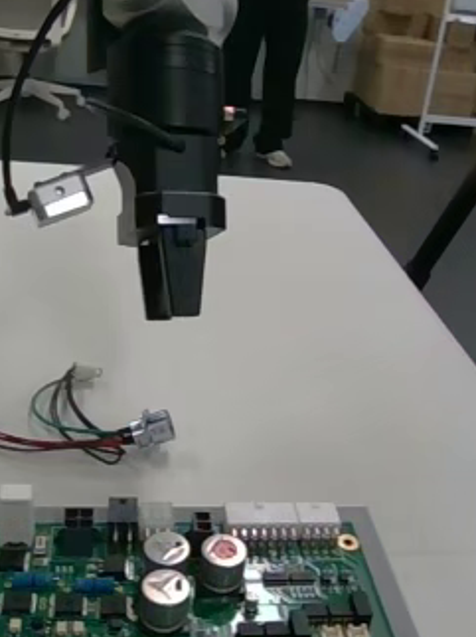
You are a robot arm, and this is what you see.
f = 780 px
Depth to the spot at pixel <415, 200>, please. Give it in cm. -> approx. 385.0 centimeters
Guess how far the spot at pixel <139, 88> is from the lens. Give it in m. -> approx. 0.549 meters
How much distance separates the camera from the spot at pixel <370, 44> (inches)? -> approx. 190.6 inches
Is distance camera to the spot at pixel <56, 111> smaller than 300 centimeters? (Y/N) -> N
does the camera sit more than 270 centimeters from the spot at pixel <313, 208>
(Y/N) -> N
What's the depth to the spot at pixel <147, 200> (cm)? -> approx. 52.8 centimeters
